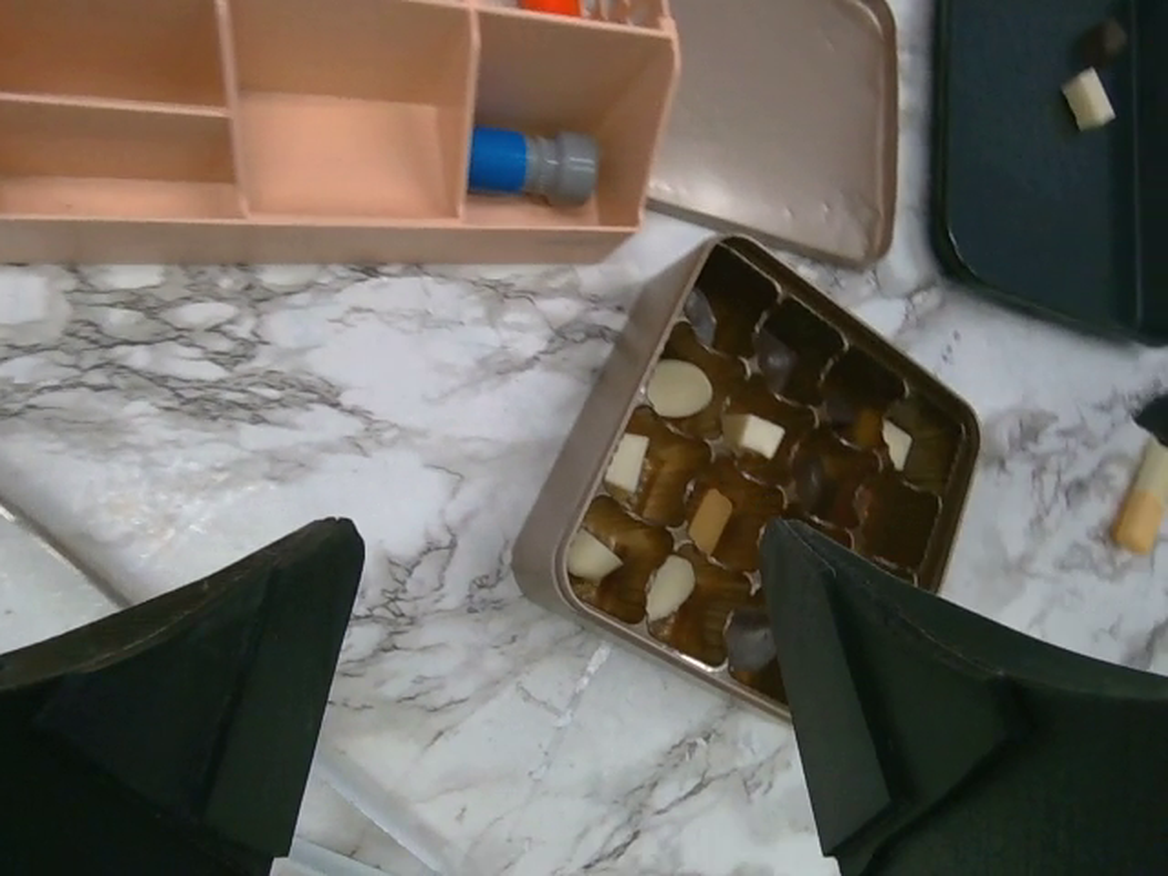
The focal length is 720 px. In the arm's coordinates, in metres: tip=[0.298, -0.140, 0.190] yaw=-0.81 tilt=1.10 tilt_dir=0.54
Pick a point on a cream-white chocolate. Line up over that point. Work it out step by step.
Cream-white chocolate: pixel (623, 475)
Going straight down, the gripper lands at: (419, 558)
Gap right in the image ≈ 0.083 m
Gap up in the image ≈ 0.036 m
Image right, in the arm's axes = (cos(yaw), sin(yaw)) = (cos(-0.81), sin(-0.81)) = (0.689, -0.724)
Image up, in the arm's axes = (-sin(yaw), cos(yaw)) = (0.724, 0.689)
Move = gap right · image right + gap up · image up = 0.083 · (0.689, -0.724) + 0.036 · (0.724, 0.689) = (0.083, -0.035) m
Goal = tip + move = (0.298, -0.140) + (0.083, -0.035) = (0.381, -0.175) m
Length of the move = √(0.083² + (-0.035)²) = 0.090 m
Lined up before moving (within 0.02 m)? 0.090 ≥ 0.02, so no
